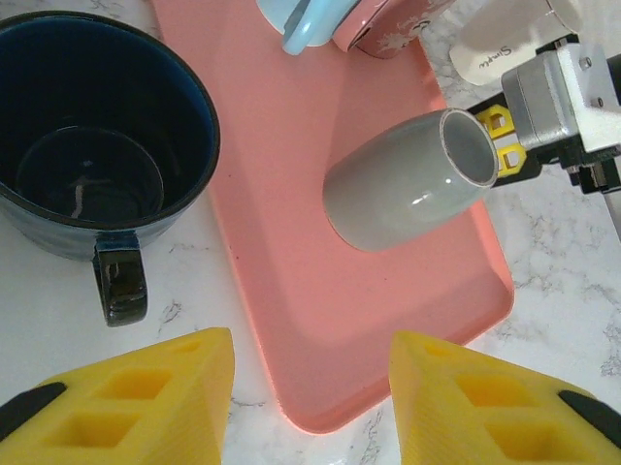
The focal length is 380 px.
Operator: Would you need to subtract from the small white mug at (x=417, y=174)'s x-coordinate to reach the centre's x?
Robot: yes
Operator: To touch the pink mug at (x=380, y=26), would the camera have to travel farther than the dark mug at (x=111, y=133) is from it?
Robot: yes
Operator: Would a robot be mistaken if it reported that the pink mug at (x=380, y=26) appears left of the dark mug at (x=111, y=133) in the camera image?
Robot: yes
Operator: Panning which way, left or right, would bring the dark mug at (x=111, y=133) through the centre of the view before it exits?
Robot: left
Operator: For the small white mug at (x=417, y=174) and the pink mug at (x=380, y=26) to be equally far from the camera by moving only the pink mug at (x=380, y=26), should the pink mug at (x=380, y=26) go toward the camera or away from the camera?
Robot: toward the camera
